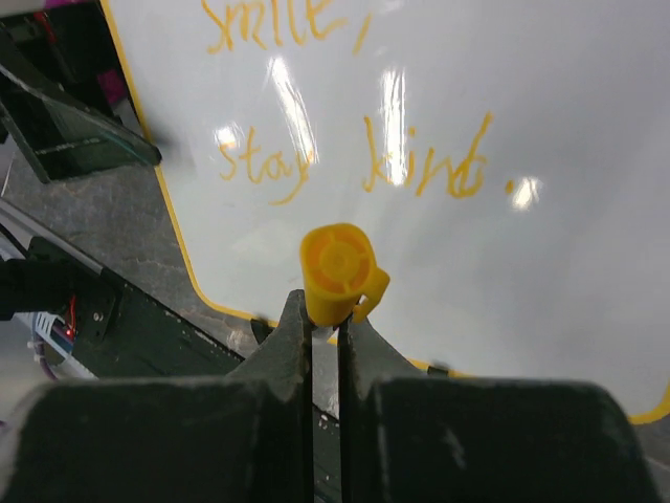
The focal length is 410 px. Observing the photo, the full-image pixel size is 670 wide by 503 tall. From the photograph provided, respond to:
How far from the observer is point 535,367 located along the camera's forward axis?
0.787 feet

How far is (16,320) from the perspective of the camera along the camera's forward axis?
22.33 inches

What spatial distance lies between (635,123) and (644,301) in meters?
0.086

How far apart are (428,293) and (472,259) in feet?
0.125

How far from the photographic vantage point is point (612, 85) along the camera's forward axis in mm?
159

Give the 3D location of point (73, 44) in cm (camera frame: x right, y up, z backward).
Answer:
(-19.2, 15.4, -30.0)

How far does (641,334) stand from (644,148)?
95 millimetres

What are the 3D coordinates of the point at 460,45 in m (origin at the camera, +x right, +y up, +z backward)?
(0.056, 0.090, -0.177)

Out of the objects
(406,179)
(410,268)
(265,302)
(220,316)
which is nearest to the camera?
(406,179)

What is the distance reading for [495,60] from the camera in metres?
0.174

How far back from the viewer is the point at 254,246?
309 mm

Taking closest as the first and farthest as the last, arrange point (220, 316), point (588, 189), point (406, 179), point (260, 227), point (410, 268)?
point (588, 189)
point (406, 179)
point (410, 268)
point (260, 227)
point (220, 316)

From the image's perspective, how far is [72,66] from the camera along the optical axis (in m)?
0.304

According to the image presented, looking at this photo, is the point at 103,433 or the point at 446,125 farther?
the point at 446,125

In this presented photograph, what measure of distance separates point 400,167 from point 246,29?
114mm

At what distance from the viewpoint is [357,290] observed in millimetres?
80

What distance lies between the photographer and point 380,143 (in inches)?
8.62

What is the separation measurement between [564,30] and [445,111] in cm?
5.5

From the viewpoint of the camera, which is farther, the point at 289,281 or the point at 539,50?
the point at 289,281

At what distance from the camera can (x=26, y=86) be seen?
0.249 metres

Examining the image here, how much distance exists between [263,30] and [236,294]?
0.208 meters

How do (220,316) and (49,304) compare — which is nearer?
(220,316)

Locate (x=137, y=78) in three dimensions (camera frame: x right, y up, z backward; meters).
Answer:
(-0.135, 0.120, -0.281)
